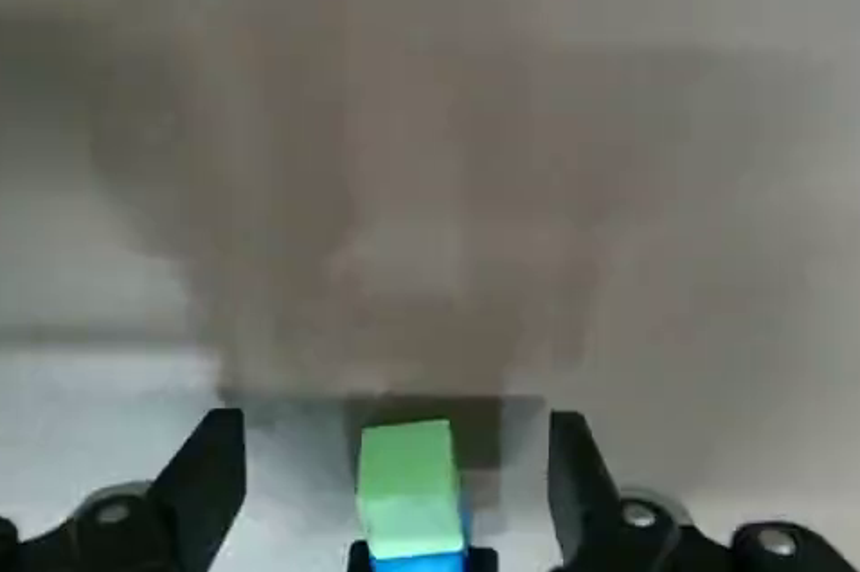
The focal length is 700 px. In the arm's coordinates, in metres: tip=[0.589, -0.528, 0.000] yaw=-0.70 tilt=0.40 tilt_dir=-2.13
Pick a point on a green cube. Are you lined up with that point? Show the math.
Green cube: pixel (407, 475)
Spot straight below the gripper: (399, 435)
Error right in the picture ≈ 0.003 m
Error up in the picture ≈ 0.014 m (measured parallel to the ground, though from here the point appears below the landing spot)
Picture right, in the arm's axes = (cos(yaw), sin(yaw)) = (cos(-0.70), sin(-0.70)) = (0.765, -0.644)
Picture up, in the arm's axes = (-sin(yaw), cos(yaw)) = (0.644, 0.765)
Move = error right × picture right + error up × picture up = 0.003 × (0.765, -0.644) + 0.014 × (0.644, 0.765) = (0.011, 0.009) m
Target = tip + move = (0.589, -0.528) + (0.011, 0.009) = (0.600, -0.519) m
Distance to move = √(0.011² + 0.009²) = 0.014 m
Lined up (within 0.02 m)? 0.014 < 0.02, so yes
